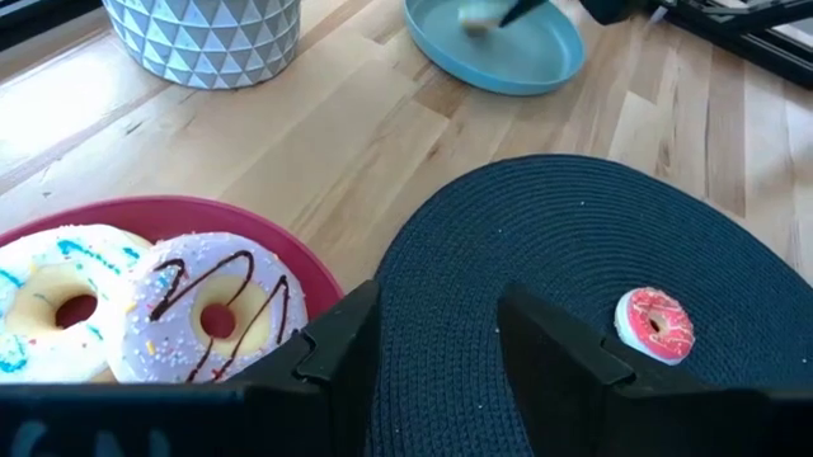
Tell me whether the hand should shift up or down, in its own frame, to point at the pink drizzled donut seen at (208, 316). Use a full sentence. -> To aim directly at the pink drizzled donut seen at (208, 316), the end effector must shift, in its own frame, down.
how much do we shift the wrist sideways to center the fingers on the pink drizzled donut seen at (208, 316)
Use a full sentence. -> The lateral shift required before the jaws line up with the pink drizzled donut seen at (208, 316) is 9.9 cm to the left.
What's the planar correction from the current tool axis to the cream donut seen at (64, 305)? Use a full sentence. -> The sideways and vertical offset from the gripper's axis to the cream donut seen at (64, 305) is 16.9 cm to the left and 4.0 cm down.
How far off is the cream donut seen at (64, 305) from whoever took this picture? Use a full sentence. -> The distance from the camera to the cream donut seen at (64, 305) is 18.7 cm.
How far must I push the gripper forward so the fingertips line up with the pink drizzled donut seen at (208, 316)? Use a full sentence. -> Depth-wise, along the approach, the pink drizzled donut seen at (208, 316) lies in front of the fingers by 6.0 cm.
